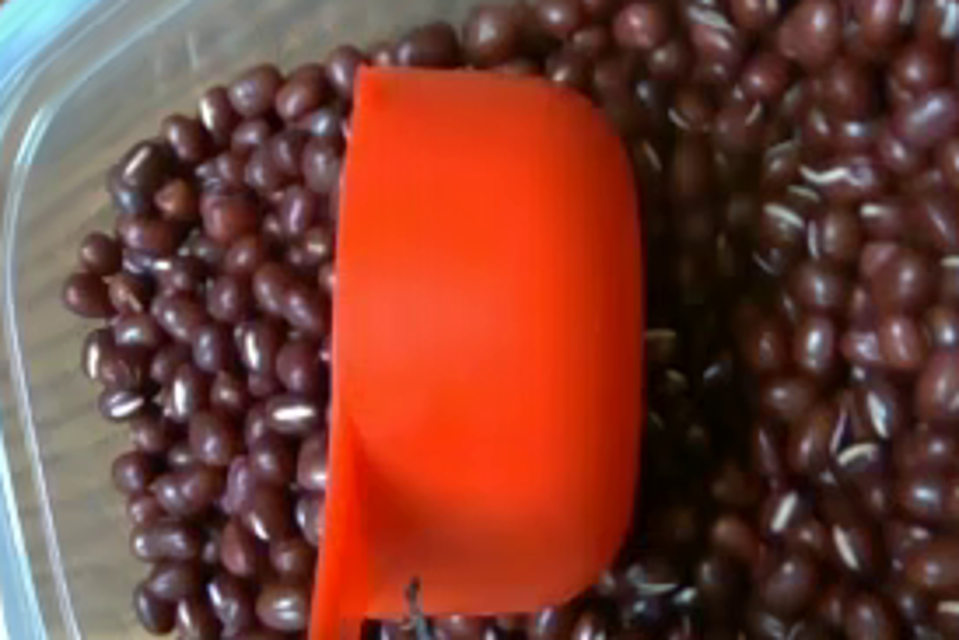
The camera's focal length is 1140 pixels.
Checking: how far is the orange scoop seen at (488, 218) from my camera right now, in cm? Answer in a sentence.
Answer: The camera is separated from the orange scoop seen at (488, 218) by 11.1cm.
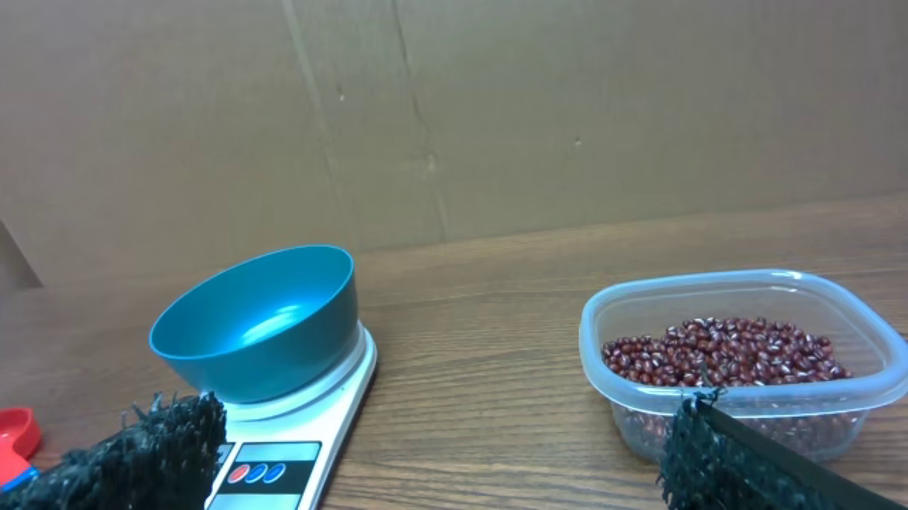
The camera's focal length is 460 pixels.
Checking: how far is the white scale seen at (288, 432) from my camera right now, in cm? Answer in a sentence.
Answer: The camera is separated from the white scale seen at (288, 432) by 34.1cm.
